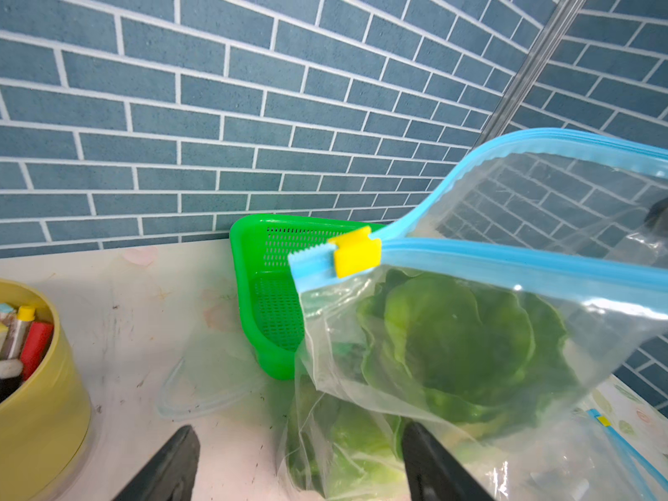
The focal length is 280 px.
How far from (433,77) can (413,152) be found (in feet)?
0.49

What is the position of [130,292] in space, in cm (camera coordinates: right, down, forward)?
(-29.5, 5.7, 36.9)

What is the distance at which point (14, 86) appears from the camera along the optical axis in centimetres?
27.3

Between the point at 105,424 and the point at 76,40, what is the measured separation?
0.38m

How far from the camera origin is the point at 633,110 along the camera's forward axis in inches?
25.66

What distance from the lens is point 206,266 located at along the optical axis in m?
0.46

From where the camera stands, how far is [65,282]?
1.137 ft

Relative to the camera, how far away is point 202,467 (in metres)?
0.26

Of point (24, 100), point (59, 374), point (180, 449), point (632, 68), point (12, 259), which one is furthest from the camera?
point (632, 68)

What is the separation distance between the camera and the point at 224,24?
35.5 centimetres

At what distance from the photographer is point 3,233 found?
1.075 feet

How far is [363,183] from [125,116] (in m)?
0.48

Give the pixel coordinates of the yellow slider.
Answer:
[357,257]

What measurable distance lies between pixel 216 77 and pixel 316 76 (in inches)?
6.26

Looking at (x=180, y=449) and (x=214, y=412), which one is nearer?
(x=180, y=449)

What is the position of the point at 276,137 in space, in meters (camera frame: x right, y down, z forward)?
(-0.103, -0.180, 0.485)

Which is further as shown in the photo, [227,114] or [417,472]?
[227,114]

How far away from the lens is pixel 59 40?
277 millimetres
